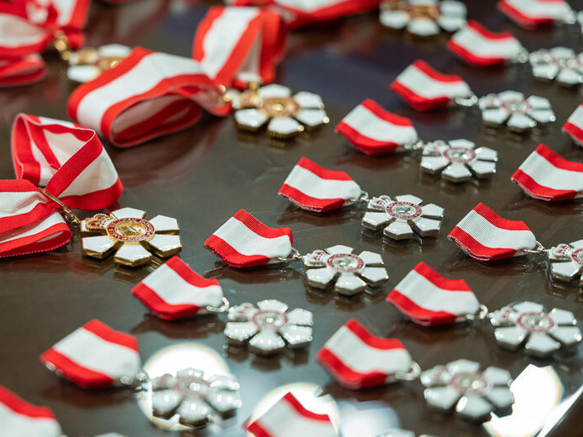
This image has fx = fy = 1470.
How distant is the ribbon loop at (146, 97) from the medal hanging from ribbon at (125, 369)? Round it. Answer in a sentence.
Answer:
The vector from the medal hanging from ribbon at (125, 369) to the ribbon loop at (146, 97) has a length of 21 cm.
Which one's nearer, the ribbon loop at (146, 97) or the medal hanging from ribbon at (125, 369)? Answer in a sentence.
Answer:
Of the medal hanging from ribbon at (125, 369) and the ribbon loop at (146, 97), the one nearer the lens is the medal hanging from ribbon.
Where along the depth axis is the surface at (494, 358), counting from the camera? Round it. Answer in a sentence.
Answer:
Seen from the camera, the surface at (494, 358) lies at a depth of 60 cm.
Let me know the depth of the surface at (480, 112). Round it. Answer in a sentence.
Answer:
The range from the camera to the surface at (480, 112) is 78 cm.
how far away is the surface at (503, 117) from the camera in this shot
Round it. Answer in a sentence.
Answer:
The camera is separated from the surface at (503, 117) by 77 cm.
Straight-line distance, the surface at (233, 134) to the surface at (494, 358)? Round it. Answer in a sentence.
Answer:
The Euclidean distance from the surface at (233, 134) to the surface at (494, 358) measures 22 cm.
